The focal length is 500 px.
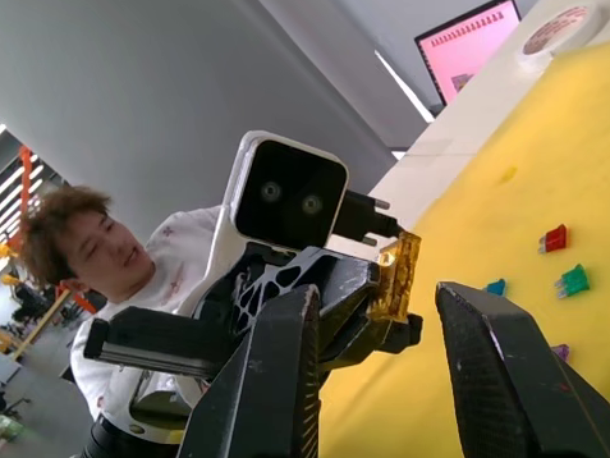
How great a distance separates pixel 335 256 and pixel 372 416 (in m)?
0.230

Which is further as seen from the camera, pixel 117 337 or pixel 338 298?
pixel 117 337

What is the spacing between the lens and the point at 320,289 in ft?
0.452

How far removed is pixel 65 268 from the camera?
0.955m

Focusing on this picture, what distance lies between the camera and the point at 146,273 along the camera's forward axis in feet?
3.269

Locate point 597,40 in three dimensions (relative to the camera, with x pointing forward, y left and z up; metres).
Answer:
(0.565, -0.334, 0.215)

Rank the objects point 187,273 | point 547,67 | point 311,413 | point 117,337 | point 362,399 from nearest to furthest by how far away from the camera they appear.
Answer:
1. point 311,413
2. point 117,337
3. point 362,399
4. point 547,67
5. point 187,273

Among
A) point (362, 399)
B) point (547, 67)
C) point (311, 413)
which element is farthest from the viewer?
point (547, 67)

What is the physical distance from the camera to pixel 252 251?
0.675 feet

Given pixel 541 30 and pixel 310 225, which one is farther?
pixel 541 30

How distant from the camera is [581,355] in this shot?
245 mm

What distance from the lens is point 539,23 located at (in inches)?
28.37

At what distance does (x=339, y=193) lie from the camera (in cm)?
22.7

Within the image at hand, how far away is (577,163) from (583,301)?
15.0 centimetres

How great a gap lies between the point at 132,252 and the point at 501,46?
74.4cm

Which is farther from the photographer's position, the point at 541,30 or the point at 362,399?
the point at 541,30

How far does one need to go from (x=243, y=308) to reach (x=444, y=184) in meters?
0.430

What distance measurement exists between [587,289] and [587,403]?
24.9 cm

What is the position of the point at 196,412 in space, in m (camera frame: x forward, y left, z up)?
(0.066, 0.014, -0.024)

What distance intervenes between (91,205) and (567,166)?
0.838 m

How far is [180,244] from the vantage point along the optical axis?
103.8cm

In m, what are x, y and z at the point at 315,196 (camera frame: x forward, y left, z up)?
(0.225, -0.005, 0.014)

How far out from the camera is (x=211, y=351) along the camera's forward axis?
0.553 feet
